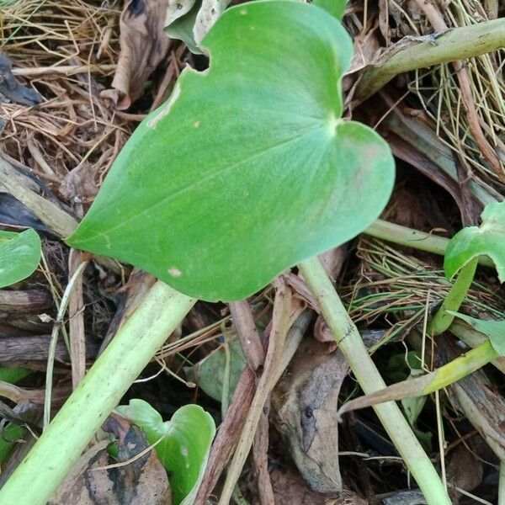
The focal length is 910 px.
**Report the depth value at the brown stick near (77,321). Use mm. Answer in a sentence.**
From the lens, the brown stick near (77,321) is about 417 mm away.

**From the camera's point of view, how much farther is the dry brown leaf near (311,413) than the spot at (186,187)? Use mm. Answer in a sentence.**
The offset in depth of the dry brown leaf near (311,413) relative to the spot at (186,187) is 78 mm.

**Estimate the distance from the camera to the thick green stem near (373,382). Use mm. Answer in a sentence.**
In camera coordinates, the thick green stem near (373,382) has a depth of 388 mm.

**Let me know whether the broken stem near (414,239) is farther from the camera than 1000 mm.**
No.

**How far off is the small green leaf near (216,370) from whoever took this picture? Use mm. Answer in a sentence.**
The small green leaf near (216,370) lies at roughly 435 mm from the camera.

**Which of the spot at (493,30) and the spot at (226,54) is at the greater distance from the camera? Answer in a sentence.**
Of the spot at (493,30) and the spot at (226,54), the more distant from the viewpoint is the spot at (493,30).

